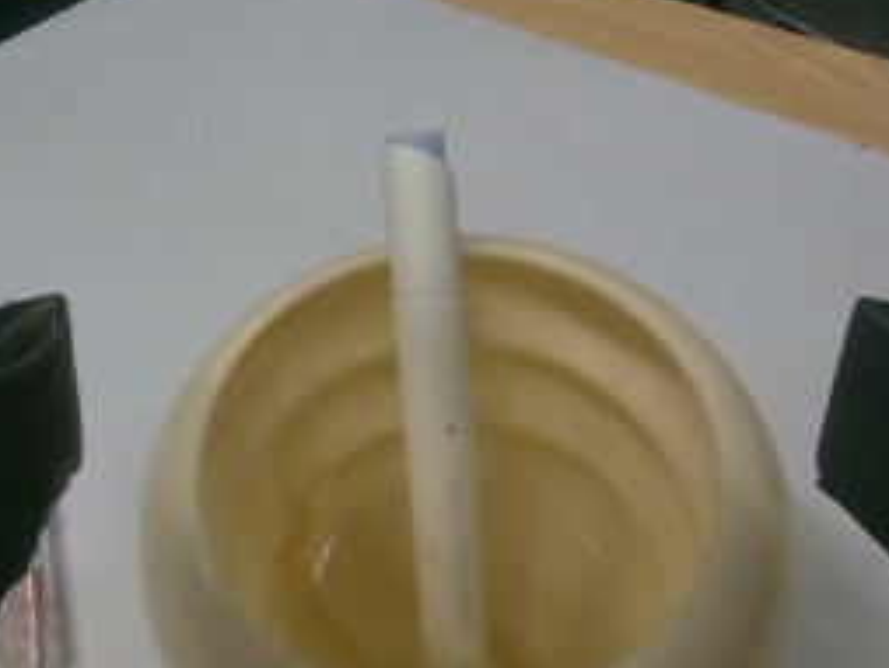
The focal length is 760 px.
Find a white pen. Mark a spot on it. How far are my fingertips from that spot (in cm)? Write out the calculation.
Where the fingertips would meet: at (429, 341), depth ≈ 11.2 cm
White pen: at (435, 424), depth ≈ 12.9 cm
Forward = object depth − fingertip depth = 12.9 − 11.2 = 1.7 cm
Right of the fingertips ≈ 0.2 cm
Down from the fingertips ≈ 1.6 cm
Straight-line distance = √(forward² + right² + down²) = √(1.7² + 0.2² + 1.6²) = 2.3 cm
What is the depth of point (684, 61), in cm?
37.5
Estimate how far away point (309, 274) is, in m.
0.14
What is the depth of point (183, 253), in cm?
29.4
